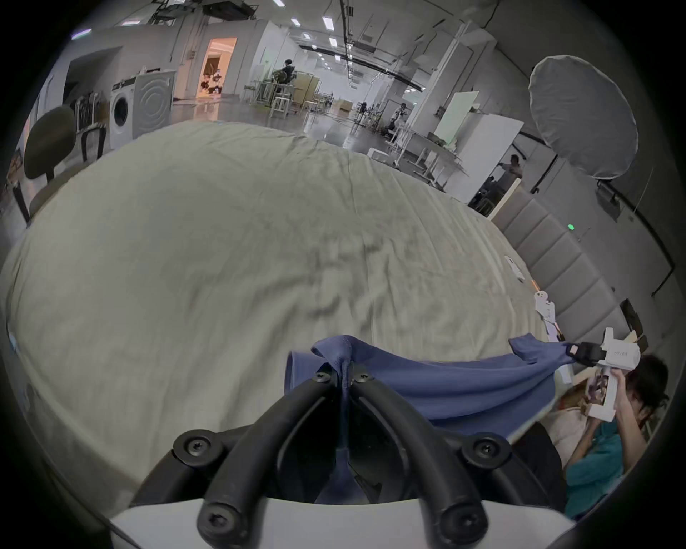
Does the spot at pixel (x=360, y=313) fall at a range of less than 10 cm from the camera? no
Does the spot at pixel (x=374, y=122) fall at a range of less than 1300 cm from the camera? yes
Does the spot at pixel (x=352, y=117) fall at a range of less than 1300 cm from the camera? yes
